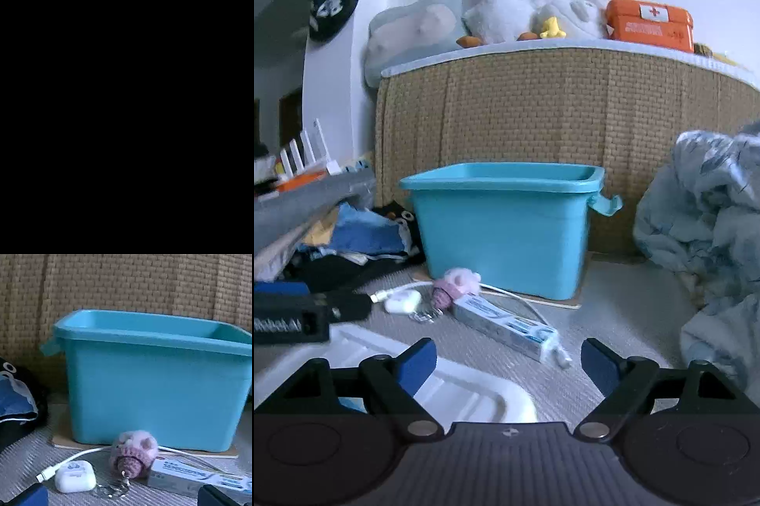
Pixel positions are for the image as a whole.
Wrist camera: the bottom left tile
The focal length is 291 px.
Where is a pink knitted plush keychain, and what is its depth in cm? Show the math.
Position in the image: (134, 455)
Opposite edges: (109, 462), (150, 465)
Size in the image = sqrt((150 - 109)^2 + (465 - 462)^2) = 41 px
Real size ≈ 4.4 cm
Depth = focal length * real size / size in the image = 291 * 4.4 / 41 = 31.2 cm
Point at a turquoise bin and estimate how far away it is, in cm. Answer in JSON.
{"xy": [157, 379], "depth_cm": 32.7}
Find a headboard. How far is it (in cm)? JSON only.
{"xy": [126, 254], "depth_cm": 49.4}
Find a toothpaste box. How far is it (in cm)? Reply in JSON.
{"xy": [204, 477], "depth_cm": 29.3}
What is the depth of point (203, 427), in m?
0.36
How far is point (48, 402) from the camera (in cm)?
50.7
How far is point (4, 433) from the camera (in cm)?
35.0
